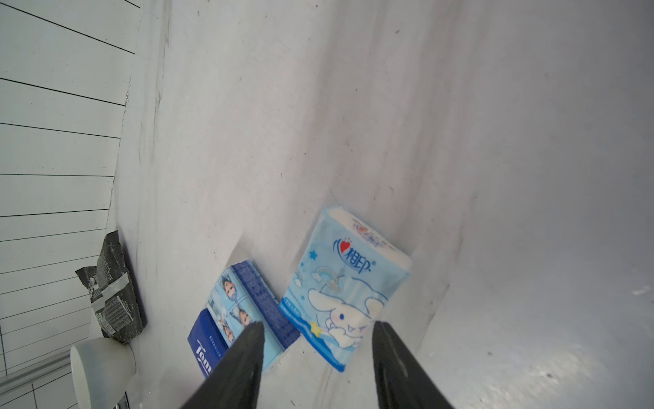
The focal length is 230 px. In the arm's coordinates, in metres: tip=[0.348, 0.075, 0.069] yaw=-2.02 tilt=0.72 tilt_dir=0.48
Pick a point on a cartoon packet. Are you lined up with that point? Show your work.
Cartoon packet: pixel (349, 293)
Going straight down, the gripper lands at: (350, 306)
Error right in the image ≈ -0.001 m
Error up in the image ≈ 0.006 m
Image right, in the arm's axes = (cos(yaw), sin(yaw)) = (cos(-2.02), sin(-2.02)) = (-0.434, -0.901)
Image up, in the arm's axes = (-sin(yaw), cos(yaw)) = (0.901, -0.434)
Move = error right * image right + error up * image up = -0.001 * (-0.434, -0.901) + 0.006 * (0.901, -0.434) = (0.006, -0.002) m
Goal = tip + move = (0.348, 0.075) + (0.006, -0.002) = (0.354, 0.073) m
Distance to move = sqrt(0.006^2 + (-0.002)^2) = 0.006 m
Lined up (within 0.02 m)? 0.006 < 0.02, so yes
